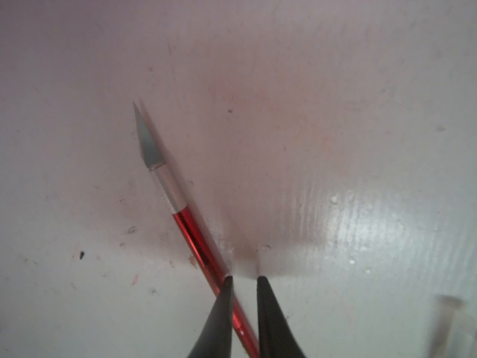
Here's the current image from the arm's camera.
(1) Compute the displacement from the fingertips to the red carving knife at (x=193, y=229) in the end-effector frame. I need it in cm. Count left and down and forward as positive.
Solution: (+2.5, -2.4, +1.2)
